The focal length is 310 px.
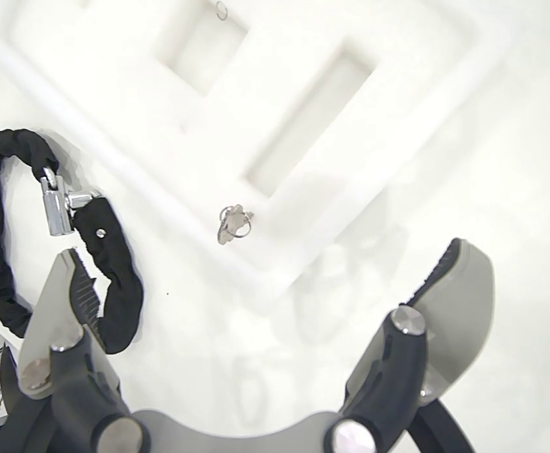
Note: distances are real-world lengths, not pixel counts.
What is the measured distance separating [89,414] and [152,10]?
8.82 inches

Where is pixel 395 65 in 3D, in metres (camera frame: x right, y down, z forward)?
(0.064, -0.087, 0.169)

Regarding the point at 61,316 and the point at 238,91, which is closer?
the point at 61,316

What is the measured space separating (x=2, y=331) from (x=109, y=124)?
0.290 metres

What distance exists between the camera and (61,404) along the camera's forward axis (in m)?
0.065

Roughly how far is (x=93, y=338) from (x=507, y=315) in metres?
0.246

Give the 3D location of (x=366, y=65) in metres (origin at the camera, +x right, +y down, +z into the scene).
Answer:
(0.049, -0.089, 0.173)

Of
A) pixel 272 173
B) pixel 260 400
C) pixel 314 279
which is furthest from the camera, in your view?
pixel 260 400

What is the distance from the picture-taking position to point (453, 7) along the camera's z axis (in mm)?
155

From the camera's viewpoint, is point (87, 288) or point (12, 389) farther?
point (12, 389)

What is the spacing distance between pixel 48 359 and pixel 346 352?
209 mm

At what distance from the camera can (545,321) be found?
207 mm

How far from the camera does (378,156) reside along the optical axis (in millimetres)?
177

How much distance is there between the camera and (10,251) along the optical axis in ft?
0.959

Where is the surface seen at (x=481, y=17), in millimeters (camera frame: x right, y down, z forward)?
(102, -104, 153)

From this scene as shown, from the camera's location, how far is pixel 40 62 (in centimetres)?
20.6

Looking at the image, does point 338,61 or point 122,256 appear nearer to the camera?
point 338,61

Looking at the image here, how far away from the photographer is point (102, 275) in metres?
0.273

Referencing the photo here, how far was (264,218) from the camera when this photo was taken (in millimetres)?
194

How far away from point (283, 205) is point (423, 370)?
0.132m

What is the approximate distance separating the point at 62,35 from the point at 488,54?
0.867 ft

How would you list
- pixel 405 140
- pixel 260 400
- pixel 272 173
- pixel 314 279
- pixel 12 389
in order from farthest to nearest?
pixel 12 389
pixel 260 400
pixel 314 279
pixel 272 173
pixel 405 140

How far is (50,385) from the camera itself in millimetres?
76
